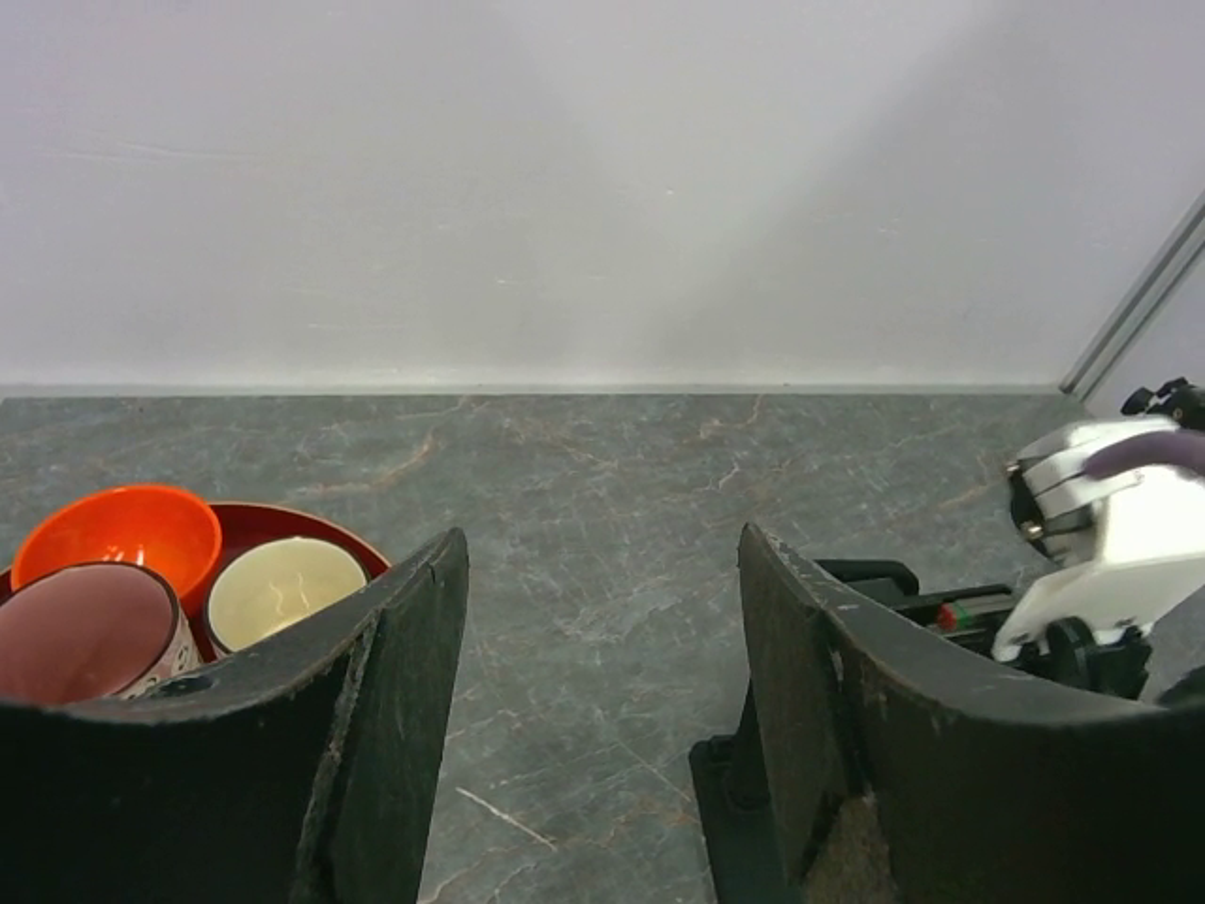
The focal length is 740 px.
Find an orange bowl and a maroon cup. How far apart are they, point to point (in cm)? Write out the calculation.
Orange bowl: at (117, 537), depth: about 48.2 cm
Maroon cup: at (85, 633), depth: about 34.9 cm
Difference in the image plane: about 8.1 cm
Depth difference = 48.2 - 34.9 = 13.3 cm
Straight-line distance = sqrt(difference in the image plane^2 + depth difference^2) = sqrt(8.1^2 + 13.3^2) = 15.6 cm
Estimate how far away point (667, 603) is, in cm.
56.6
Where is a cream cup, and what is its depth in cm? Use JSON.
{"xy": [283, 588], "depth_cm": 42.0}
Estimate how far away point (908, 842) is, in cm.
6.8
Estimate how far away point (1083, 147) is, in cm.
69.4
